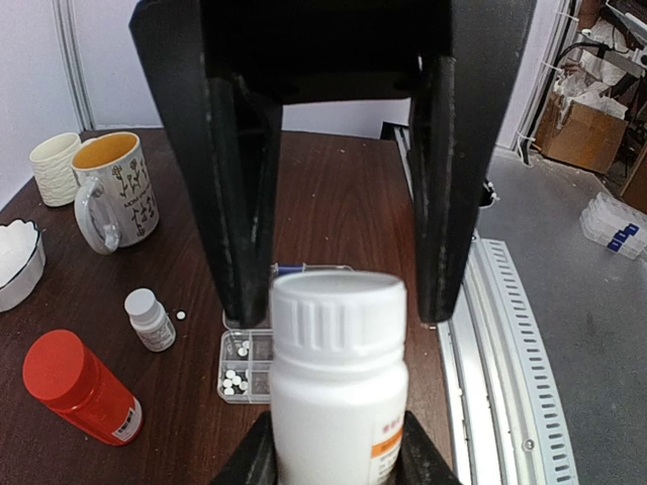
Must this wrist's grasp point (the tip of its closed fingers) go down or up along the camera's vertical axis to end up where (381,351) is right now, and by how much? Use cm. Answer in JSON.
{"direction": "up", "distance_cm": 3.4}

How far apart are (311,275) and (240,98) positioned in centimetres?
5.1

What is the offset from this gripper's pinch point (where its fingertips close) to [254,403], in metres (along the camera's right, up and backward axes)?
(-0.068, -0.074, -0.170)

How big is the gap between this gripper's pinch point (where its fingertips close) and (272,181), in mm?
80

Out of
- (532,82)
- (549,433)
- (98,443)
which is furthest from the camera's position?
(532,82)

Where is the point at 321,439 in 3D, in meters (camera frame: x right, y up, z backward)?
(-0.002, -0.037, -0.062)

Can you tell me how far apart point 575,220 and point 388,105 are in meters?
0.428

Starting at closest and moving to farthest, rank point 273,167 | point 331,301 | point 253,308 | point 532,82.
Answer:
point 331,301 < point 253,308 < point 273,167 < point 532,82

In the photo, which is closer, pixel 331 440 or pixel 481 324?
pixel 331 440

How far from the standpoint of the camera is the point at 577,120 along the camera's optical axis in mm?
594

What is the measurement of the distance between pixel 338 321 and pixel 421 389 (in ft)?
0.863

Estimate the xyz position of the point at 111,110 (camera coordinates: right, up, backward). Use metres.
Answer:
(-0.522, 0.336, -0.638)

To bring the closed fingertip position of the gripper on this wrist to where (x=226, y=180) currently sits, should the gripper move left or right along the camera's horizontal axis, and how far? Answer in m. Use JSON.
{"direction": "left", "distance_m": 0.023}

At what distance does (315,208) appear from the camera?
45.4 cm

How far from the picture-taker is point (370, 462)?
63 millimetres

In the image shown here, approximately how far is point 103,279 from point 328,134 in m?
0.460

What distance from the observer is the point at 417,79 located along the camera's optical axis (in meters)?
0.100

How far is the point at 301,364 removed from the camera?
0.063 meters

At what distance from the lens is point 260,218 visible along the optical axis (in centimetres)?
9.4

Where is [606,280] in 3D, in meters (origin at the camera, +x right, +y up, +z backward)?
(0.417, -0.042, -0.405)

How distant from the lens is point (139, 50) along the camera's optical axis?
2.29 inches

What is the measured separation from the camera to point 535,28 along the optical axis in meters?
0.485

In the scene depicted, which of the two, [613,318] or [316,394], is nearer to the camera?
[316,394]

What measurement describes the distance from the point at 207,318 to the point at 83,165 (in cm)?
23.7

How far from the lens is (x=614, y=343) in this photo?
1.066 feet

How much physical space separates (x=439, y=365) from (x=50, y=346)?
32.2 centimetres
